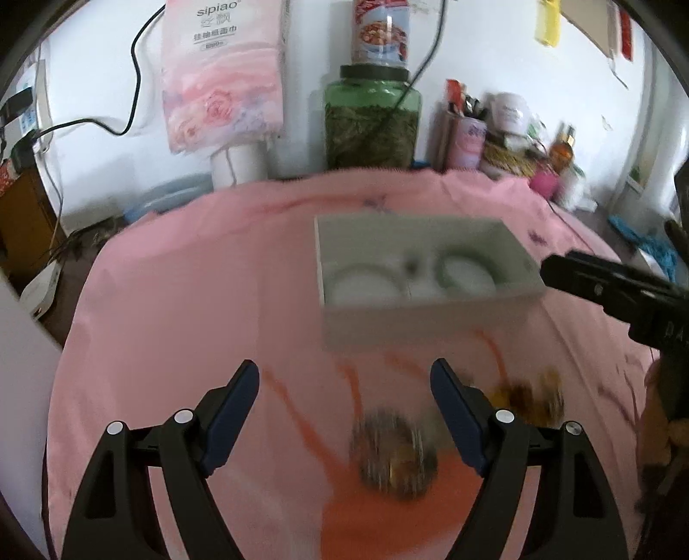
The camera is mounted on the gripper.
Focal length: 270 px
The picture puts the white open box near 426,321 at a depth of 6.7 inches.
In this image, the depth of the spot at pixel 449,401 is roughly 3.5 inches.
In camera coordinates, the spot at pixel 558,292 has a depth of 8.7 inches.
The depth of the spot at pixel 295,492 is 4.5 inches.
From the spot at pixel 295,492 to the white open box near 426,321 it is 5.3 inches.
The spot at pixel 432,136 is farther from the camera than the spot at pixel 187,147 by 6.0 inches.
